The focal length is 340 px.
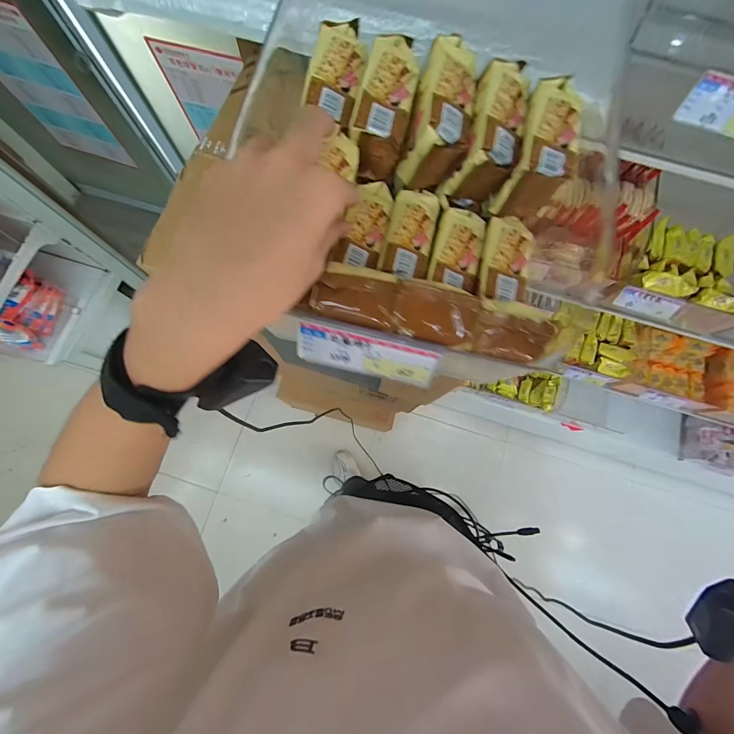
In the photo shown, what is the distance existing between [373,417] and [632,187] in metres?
0.96

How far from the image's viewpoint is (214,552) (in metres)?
1.43

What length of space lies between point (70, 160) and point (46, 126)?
202 millimetres

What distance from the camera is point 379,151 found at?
280 millimetres

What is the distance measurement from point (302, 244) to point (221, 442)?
1.50 meters

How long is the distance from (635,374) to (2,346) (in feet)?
6.90

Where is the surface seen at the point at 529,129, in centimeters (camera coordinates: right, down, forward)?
(12.6, -18.4, 26.1)

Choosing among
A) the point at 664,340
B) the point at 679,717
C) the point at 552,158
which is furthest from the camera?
the point at 664,340

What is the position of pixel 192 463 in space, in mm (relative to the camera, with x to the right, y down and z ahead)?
(-740, 412, 1433)

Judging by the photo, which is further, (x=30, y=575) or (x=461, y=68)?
(x=461, y=68)

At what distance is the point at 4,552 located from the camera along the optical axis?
20.8cm

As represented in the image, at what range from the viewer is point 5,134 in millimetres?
1449

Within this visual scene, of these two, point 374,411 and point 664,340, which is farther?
point 374,411

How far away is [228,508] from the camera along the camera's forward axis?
1478 mm

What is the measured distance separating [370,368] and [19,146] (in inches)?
85.11

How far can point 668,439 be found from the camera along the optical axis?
1.18m

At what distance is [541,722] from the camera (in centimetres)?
19.0

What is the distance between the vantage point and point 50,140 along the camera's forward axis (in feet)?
5.01

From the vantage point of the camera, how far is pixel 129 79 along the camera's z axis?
1054 mm

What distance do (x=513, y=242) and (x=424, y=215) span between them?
0.08m

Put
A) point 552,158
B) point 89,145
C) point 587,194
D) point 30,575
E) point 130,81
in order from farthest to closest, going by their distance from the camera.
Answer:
point 89,145 > point 130,81 > point 587,194 > point 552,158 > point 30,575

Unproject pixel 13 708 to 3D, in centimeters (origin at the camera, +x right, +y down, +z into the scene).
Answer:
(-15.1, 14.6, 14.4)

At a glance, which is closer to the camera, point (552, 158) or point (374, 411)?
point (552, 158)
